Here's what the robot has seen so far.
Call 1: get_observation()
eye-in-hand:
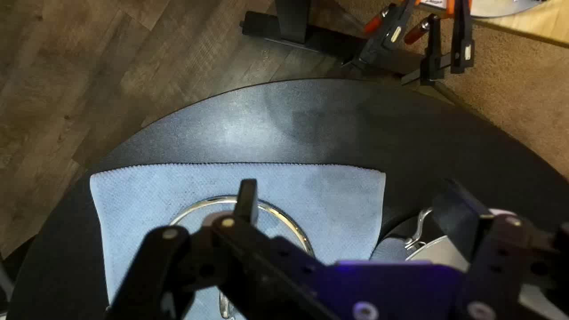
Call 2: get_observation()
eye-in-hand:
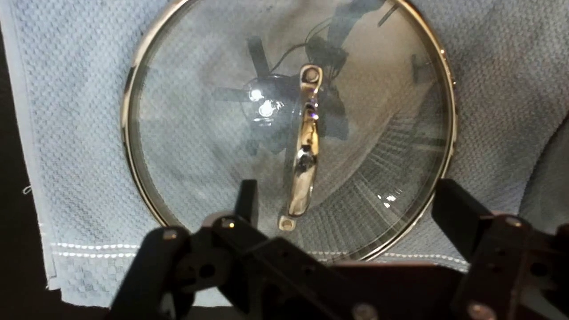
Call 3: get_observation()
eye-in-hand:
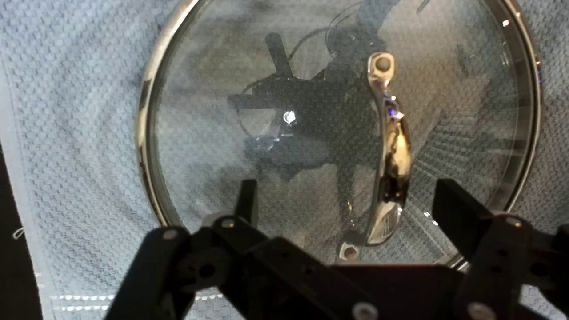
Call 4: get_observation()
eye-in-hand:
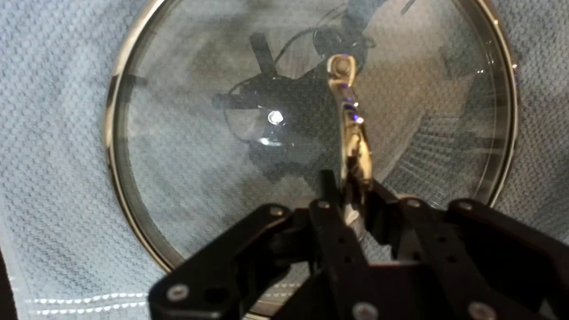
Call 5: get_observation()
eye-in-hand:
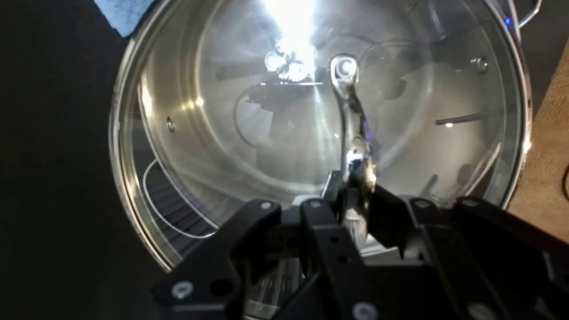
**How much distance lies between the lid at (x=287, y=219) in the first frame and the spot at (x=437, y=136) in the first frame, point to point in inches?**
about 9.8 inches

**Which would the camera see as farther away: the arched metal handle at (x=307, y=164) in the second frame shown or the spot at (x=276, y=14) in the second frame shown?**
the spot at (x=276, y=14) in the second frame shown

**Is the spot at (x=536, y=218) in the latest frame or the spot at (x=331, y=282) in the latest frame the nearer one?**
the spot at (x=331, y=282) in the latest frame

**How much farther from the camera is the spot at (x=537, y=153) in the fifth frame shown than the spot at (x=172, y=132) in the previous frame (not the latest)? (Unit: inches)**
39.0 inches

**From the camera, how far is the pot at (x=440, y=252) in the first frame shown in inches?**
about 16.5 inches

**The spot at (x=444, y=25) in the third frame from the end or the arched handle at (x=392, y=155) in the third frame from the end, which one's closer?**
the arched handle at (x=392, y=155) in the third frame from the end

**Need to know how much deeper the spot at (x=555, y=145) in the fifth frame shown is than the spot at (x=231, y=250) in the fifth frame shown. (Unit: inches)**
about 42.3 inches

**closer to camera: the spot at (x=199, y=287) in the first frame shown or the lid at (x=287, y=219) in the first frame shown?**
the spot at (x=199, y=287) in the first frame shown

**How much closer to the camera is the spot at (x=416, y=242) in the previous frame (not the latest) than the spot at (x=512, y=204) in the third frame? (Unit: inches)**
4.9 inches

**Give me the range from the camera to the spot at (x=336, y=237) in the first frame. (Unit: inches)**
about 19.2 inches

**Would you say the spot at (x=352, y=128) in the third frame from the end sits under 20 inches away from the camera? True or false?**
true

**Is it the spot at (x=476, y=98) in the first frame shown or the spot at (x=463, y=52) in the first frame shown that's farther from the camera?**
the spot at (x=476, y=98) in the first frame shown

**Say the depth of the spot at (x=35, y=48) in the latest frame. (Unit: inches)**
about 11.9 inches

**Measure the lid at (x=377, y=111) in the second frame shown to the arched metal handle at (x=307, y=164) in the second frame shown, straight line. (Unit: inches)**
about 3.7 inches

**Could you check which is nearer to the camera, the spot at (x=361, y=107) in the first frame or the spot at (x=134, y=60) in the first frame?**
the spot at (x=361, y=107) in the first frame

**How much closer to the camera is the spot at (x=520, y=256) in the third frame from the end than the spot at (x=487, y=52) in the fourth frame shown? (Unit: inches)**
4.2 inches

